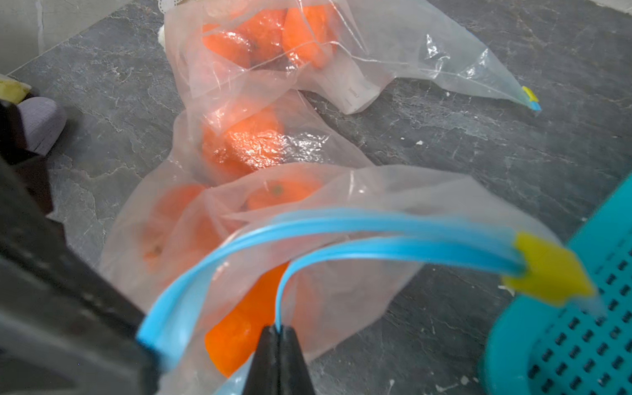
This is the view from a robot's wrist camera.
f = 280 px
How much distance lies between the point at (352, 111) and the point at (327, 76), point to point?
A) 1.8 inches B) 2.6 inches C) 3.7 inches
A
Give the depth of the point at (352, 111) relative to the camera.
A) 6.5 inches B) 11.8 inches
B
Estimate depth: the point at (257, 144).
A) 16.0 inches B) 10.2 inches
B
